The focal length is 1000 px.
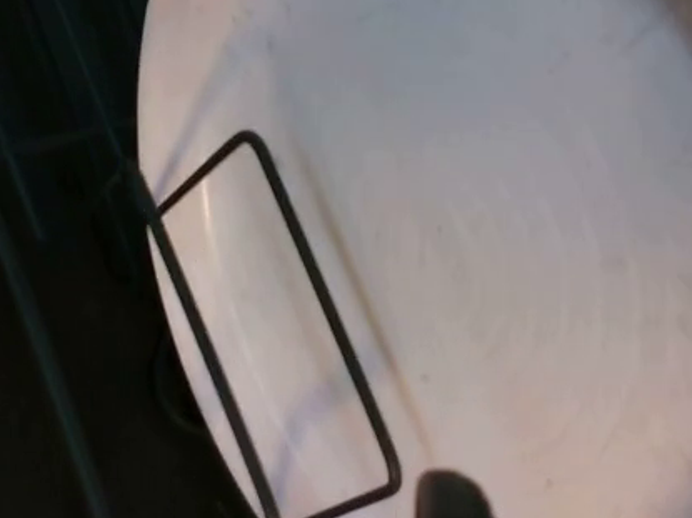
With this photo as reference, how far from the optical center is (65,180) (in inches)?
13.00

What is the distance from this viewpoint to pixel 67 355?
1.036ft

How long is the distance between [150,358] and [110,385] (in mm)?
16

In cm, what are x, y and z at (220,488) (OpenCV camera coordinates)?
(-4.1, 7.6, 32.8)

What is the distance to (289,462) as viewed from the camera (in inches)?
11.28

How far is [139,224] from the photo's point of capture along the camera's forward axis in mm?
337

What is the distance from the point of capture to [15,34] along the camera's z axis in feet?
1.097

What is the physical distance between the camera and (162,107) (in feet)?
0.925

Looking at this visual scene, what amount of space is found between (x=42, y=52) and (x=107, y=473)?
5.65 inches

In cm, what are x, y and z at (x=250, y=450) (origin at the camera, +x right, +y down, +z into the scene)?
(-2.7, 5.5, 28.6)

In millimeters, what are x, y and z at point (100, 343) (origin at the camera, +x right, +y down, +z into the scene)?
(-79, 28, 322)

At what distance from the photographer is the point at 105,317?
12.80 inches

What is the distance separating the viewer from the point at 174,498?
12.59 inches

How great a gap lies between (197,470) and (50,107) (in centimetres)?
13.1

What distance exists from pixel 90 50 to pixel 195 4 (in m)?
0.100

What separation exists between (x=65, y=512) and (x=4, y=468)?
23mm

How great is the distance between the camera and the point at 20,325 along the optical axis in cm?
31.1

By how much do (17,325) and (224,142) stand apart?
0.093 metres
